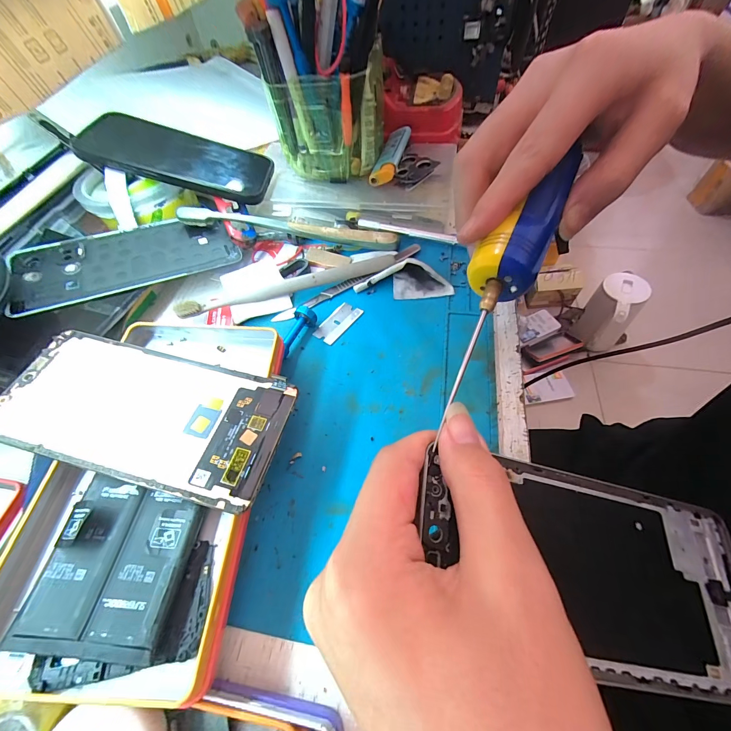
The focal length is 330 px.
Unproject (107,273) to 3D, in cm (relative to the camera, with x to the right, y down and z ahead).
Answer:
(-19.1, -6.9, 24.8)

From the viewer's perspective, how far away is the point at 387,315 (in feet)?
0.832

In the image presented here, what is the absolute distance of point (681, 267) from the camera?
1.569 meters

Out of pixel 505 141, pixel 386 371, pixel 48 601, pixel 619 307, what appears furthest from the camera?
pixel 619 307

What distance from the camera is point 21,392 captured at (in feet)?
0.604

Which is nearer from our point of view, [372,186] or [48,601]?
[48,601]

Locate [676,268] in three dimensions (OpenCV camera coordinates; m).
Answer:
(1.468, -0.456, 1.578)

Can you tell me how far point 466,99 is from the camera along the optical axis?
38.3 centimetres

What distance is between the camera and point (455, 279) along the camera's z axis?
0.268 meters

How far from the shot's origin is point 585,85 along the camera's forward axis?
148mm

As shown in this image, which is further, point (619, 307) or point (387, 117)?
point (619, 307)

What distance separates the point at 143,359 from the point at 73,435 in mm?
51

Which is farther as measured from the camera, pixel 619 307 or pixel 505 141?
pixel 619 307

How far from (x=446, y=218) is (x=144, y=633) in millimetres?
338

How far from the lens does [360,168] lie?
299 mm

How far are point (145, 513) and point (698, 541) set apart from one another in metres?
0.264

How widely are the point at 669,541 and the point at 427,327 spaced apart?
0.171 meters

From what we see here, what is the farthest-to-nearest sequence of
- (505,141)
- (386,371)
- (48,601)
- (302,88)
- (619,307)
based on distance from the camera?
(619,307) → (302,88) → (386,371) → (505,141) → (48,601)

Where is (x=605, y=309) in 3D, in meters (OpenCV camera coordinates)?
(0.842, -0.195, 1.169)

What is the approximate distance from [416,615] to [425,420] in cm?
12.2

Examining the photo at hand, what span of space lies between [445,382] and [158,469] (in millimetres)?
167

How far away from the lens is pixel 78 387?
0.620ft

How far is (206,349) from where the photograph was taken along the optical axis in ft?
0.737
